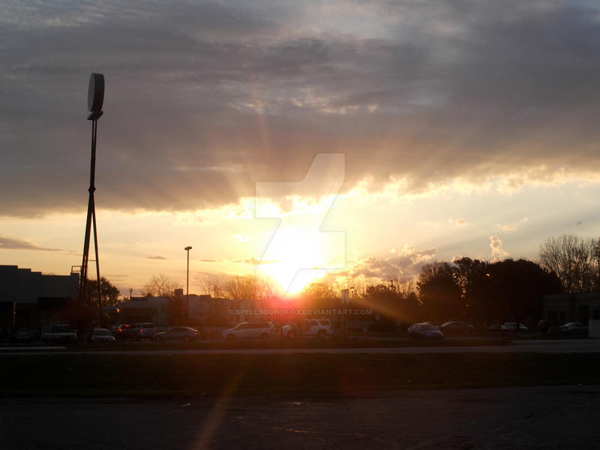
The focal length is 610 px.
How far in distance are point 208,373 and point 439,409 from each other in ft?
33.7

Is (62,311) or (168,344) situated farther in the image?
(62,311)

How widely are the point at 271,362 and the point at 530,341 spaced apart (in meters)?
26.5

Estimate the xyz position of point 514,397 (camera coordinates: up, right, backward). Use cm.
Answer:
(-465, 578, -1634)

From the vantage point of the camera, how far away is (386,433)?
11086 mm

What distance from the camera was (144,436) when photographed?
36.0 ft

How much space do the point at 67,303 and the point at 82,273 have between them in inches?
405

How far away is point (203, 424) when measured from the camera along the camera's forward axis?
12.1 metres

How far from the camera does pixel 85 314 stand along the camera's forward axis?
150 ft

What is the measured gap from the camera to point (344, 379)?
2091cm

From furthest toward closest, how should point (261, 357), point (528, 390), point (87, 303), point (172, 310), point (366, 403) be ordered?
point (172, 310), point (87, 303), point (261, 357), point (528, 390), point (366, 403)

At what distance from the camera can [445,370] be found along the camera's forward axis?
22922mm

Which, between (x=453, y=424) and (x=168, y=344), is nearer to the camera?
(x=453, y=424)

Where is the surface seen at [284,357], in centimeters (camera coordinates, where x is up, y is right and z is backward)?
(-536, -62, -2448)

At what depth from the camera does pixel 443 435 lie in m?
10.9

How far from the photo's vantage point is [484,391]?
58.3ft

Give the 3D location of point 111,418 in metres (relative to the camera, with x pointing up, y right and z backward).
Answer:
(-4.14, -4.03, -12.92)

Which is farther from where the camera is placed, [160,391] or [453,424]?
[160,391]

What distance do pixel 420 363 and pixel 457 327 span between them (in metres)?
46.7

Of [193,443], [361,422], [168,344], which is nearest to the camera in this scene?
[193,443]

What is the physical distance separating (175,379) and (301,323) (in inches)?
1527

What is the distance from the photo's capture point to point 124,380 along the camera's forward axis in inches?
806

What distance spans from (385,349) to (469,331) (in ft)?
132
